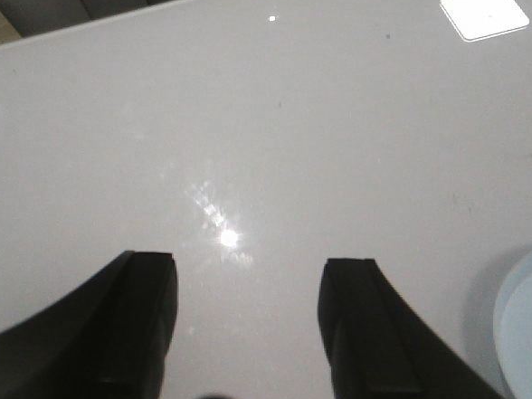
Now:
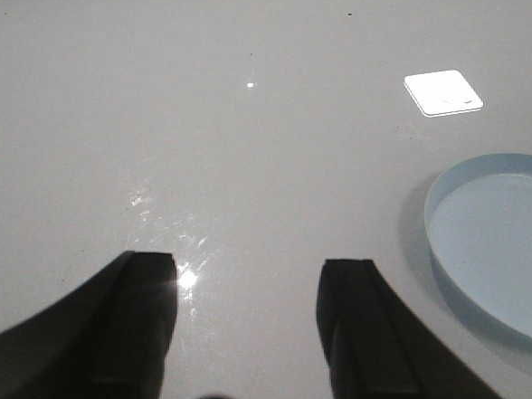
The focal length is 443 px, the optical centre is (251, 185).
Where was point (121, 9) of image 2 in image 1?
[132, 47]
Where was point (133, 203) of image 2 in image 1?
hidden
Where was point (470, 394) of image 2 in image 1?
on the gripper
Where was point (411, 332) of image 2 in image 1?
on the gripper
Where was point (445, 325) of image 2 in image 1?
out of view
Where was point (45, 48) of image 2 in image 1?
[59, 110]
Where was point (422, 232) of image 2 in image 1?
[491, 341]
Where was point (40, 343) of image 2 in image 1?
on the gripper
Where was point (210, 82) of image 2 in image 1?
[237, 143]
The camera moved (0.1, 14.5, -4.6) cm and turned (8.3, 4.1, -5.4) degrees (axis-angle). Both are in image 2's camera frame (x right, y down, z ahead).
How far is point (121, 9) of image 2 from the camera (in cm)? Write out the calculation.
In image 1: (132, 47)
Lens distortion: small
With the camera's turn undone = (132, 47) rotated by (-8.3, -4.1, 5.4) degrees = (113, 101)
Disparity in y = 101 - 9 = 92 px
Pixels from centre = 101 - 185 = -84 px
Depth = (focal length × move down - pixels from centre × move ahead) / disparity = (443 × 14.5 - (-84) × (-4.6)) / 92 = (6423.5 - 386.4) / 92 = 6037.1 / 92 = 65.6 cm
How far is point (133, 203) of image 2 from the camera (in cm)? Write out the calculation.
In image 1: hidden, so can't triangulate
Depth ≈ 41.2 cm
